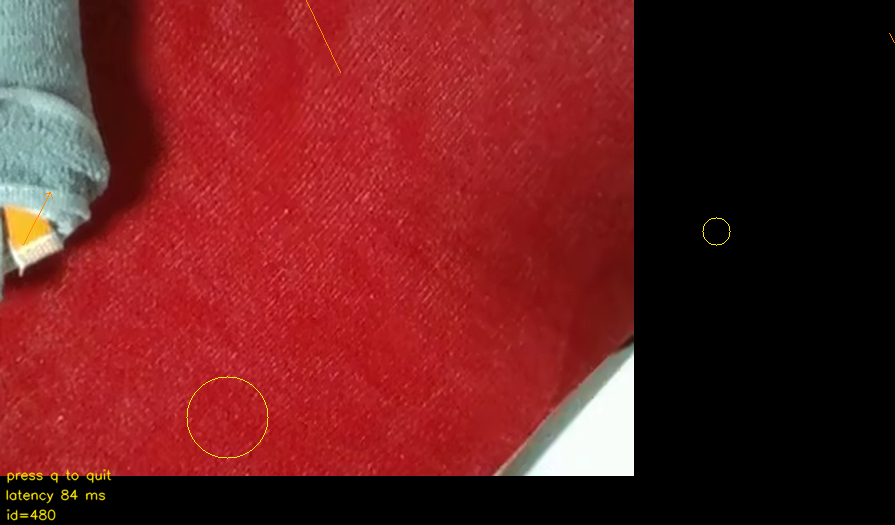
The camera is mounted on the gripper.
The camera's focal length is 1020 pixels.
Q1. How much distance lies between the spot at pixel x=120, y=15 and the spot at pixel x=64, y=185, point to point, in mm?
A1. 85 mm

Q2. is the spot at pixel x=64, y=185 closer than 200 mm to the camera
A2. no

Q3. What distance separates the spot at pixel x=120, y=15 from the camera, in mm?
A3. 391 mm

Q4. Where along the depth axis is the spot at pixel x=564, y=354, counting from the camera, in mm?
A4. 396 mm

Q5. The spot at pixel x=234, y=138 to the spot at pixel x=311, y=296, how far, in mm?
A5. 68 mm

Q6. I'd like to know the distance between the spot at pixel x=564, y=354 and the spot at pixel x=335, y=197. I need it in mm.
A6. 105 mm

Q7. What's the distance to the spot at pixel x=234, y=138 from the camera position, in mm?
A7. 393 mm

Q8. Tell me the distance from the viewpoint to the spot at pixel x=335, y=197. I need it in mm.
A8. 394 mm

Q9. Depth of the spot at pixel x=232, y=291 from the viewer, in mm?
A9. 394 mm

